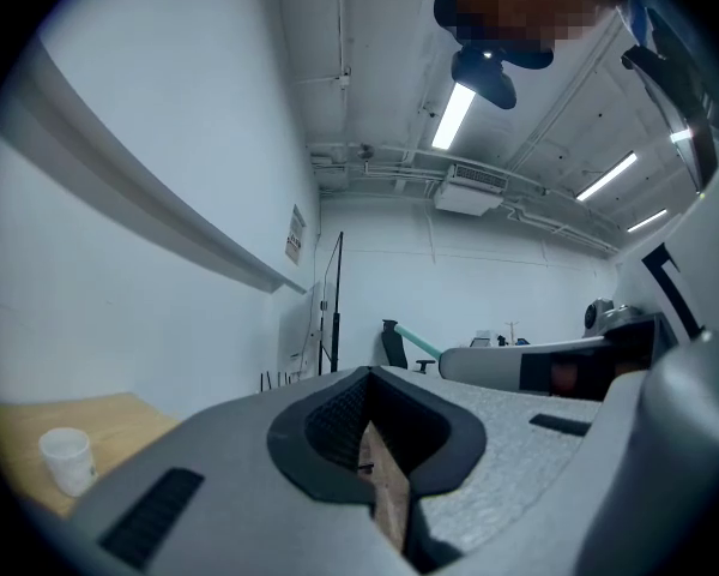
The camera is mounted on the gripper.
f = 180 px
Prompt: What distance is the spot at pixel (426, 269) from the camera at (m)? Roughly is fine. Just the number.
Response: 2.5

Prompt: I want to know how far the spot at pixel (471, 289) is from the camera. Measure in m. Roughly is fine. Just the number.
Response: 2.5

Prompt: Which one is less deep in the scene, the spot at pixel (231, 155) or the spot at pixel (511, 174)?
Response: spot at pixel (231, 155)

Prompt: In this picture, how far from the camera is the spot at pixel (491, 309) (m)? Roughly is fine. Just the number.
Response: 2.4

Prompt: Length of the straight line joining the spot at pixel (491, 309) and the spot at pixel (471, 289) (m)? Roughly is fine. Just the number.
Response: 0.5

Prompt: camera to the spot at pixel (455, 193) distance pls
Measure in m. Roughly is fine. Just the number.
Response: 2.2

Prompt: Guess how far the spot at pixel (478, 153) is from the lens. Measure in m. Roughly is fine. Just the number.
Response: 1.9

